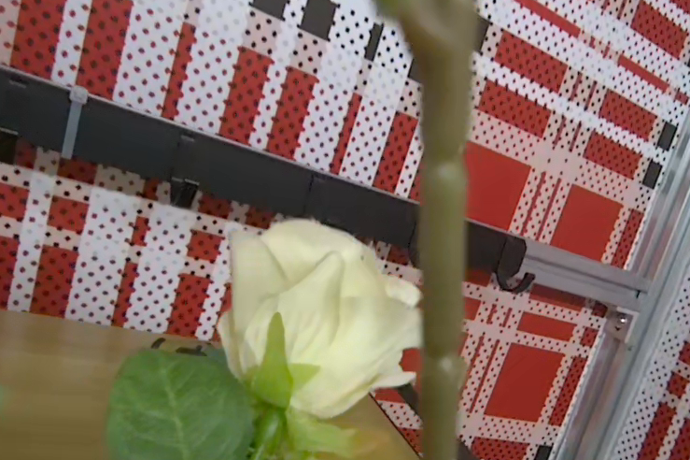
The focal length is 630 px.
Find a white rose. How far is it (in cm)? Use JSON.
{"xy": [311, 278], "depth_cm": 21.3}
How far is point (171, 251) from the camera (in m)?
0.412
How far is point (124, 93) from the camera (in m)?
0.364
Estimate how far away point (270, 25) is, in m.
0.386
